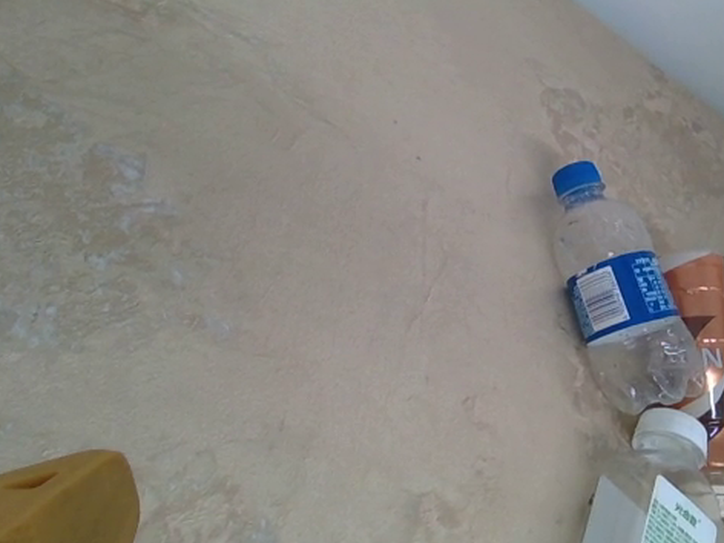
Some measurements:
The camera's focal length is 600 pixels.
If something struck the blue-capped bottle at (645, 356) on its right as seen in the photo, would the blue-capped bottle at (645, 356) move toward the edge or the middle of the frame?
the middle
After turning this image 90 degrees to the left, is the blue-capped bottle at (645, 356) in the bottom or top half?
top
